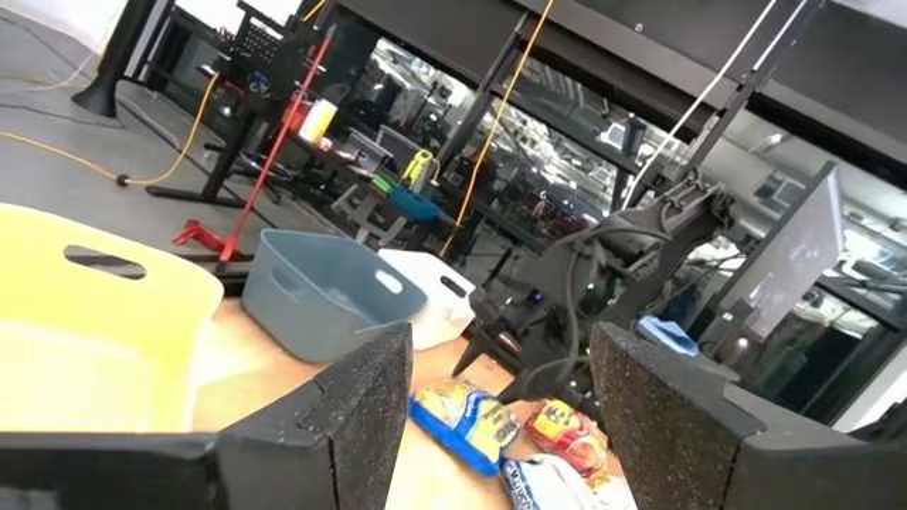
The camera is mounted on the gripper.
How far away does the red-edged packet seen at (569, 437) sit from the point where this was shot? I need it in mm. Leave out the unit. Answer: 585
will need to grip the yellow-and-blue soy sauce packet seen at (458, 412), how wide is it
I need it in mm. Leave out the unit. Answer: 105
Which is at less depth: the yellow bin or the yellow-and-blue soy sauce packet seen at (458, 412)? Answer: yellow bin
